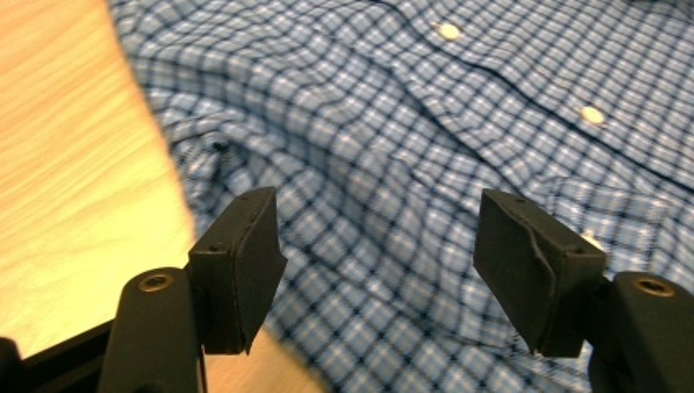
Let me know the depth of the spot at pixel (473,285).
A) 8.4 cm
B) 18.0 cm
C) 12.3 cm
C
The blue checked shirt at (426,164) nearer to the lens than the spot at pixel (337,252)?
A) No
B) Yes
A
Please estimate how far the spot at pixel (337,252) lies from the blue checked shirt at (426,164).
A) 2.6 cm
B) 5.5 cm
B
